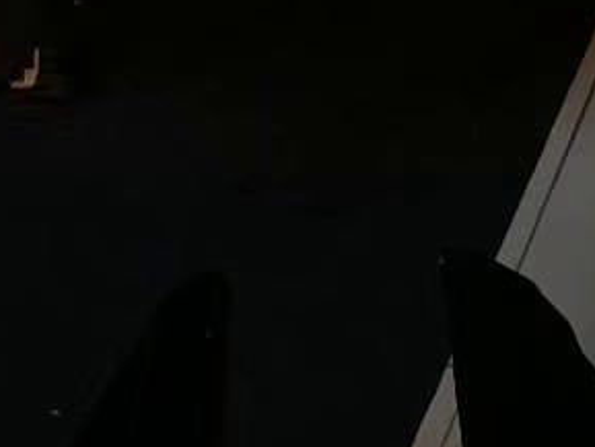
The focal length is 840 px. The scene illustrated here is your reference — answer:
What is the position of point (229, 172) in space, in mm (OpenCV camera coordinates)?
(-53, -40, 641)

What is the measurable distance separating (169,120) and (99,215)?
94 mm

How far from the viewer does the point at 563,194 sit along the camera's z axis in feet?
2.355

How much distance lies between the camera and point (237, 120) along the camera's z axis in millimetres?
623

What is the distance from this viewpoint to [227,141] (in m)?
0.629

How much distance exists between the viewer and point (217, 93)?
61.1cm

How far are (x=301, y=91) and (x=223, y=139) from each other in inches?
2.71

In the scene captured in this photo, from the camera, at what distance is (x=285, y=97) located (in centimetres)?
62.2

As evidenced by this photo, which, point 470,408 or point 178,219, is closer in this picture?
point 470,408

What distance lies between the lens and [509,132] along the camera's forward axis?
26.64 inches

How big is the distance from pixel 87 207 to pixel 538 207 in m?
0.375

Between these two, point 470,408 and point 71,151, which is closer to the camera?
point 470,408

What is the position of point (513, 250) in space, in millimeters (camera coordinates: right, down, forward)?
(186, 22, 729)

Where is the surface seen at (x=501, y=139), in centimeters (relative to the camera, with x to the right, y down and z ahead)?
(16.4, -6.9, 67.7)

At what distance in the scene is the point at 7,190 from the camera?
62.0 cm

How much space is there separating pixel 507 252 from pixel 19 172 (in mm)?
409

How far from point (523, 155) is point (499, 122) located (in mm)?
40

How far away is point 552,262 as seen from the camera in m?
0.747

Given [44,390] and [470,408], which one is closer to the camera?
[470,408]

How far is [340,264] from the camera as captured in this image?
696mm

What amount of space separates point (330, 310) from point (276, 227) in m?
0.094
